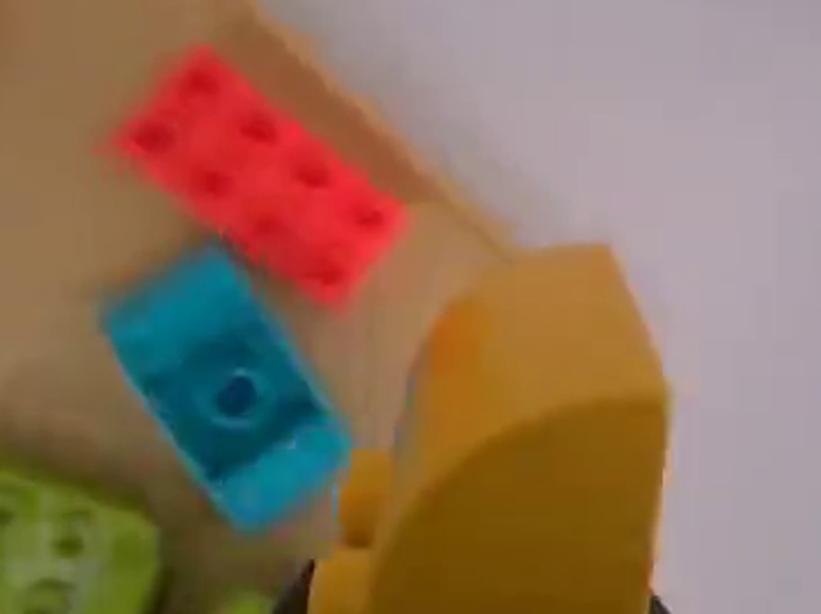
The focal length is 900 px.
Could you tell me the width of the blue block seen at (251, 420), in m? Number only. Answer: 0.033
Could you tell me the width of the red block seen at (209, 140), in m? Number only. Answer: 0.031
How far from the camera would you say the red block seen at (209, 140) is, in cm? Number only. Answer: 20.7
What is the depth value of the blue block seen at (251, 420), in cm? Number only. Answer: 20.1
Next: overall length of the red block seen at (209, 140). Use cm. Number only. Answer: 6.3
